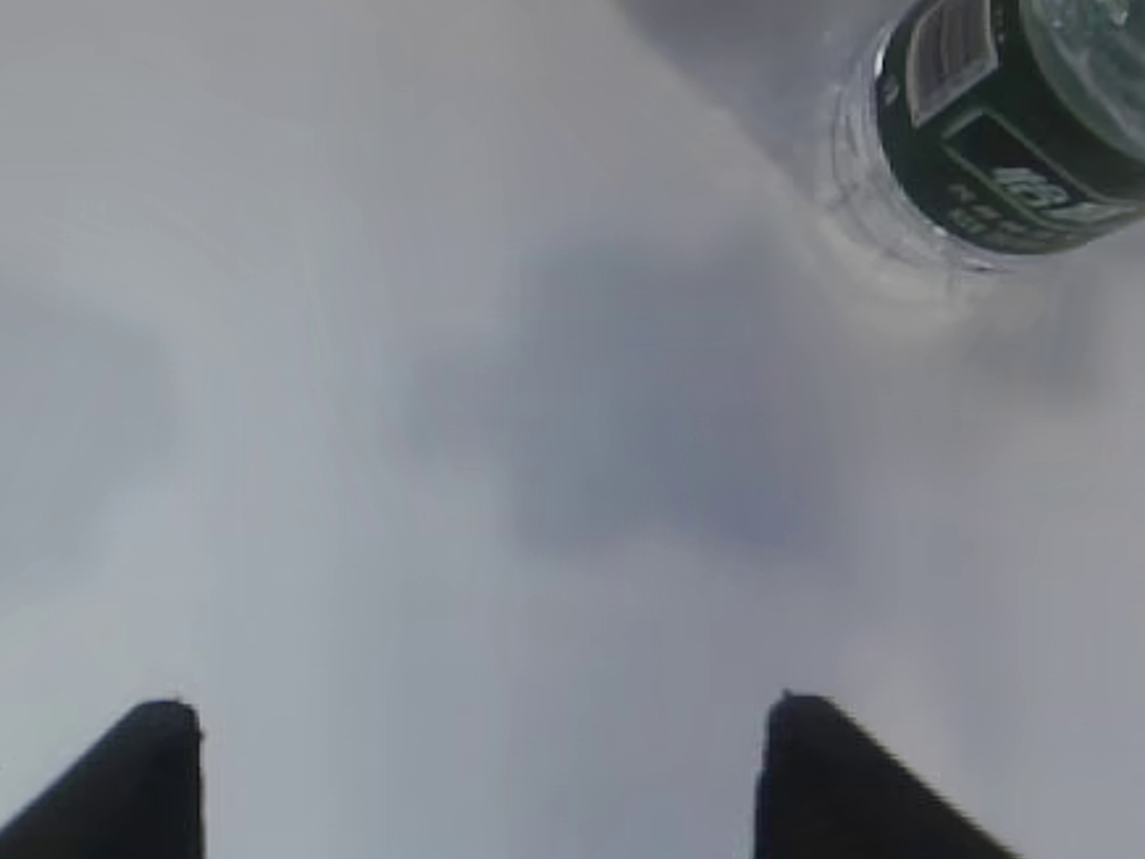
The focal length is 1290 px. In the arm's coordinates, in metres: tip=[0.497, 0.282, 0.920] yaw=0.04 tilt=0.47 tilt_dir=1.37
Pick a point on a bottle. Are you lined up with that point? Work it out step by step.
Bottle: at (1096, 72)
Spot straight below the gripper: (384, 666)
Error right in the picture ≈ 0.100 m
Error up in the picture ≈ 0.096 m
Picture right, in the arm's axes = (cos(yaw), sin(yaw)) = (cos(0.04), sin(0.04)) = (0.999, 0.040)
Picture up, in the arm's axes = (-sin(yaw), cos(yaw)) = (-0.040, 0.999)
Move = error right × picture right + error up × picture up = 0.100 × (0.999, 0.040) + 0.096 × (-0.040, 0.999) = (0.096, 0.100) m
New position = tip + move = (0.497, 0.282) + (0.096, 0.100) = (0.593, 0.382) m
Distance to move = √(0.096² + 0.100²) = 0.139 m
Lined up (within 0.02 m)? 0.139 ≥ 0.02, so no
